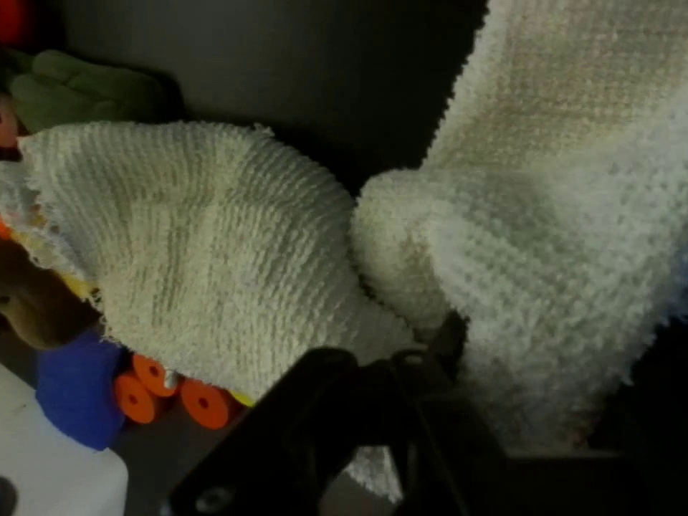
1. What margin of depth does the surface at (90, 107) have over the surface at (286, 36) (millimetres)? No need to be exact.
I'd say 33 mm.
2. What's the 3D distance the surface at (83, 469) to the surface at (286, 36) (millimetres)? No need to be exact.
The distance is about 321 mm.
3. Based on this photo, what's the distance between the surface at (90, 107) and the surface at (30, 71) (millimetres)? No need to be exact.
58 mm or so.
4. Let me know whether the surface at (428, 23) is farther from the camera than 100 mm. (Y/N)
Y.
